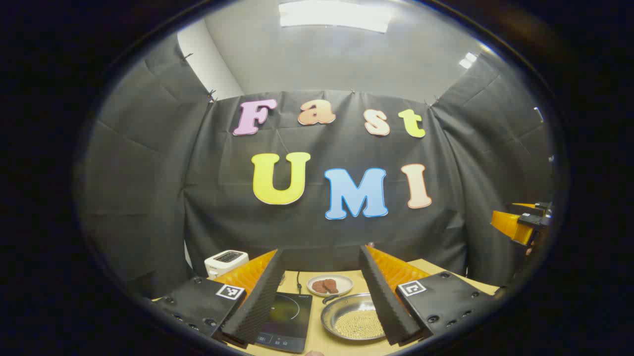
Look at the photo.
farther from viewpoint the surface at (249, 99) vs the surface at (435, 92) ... surface at (435, 92)
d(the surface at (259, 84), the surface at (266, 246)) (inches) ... 108.0
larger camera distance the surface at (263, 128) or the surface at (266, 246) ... surface at (263, 128)
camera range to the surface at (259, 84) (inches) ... 82.9
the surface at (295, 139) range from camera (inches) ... 36.6
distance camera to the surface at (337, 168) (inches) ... 35.2
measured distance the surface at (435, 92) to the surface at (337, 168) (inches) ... 103.9
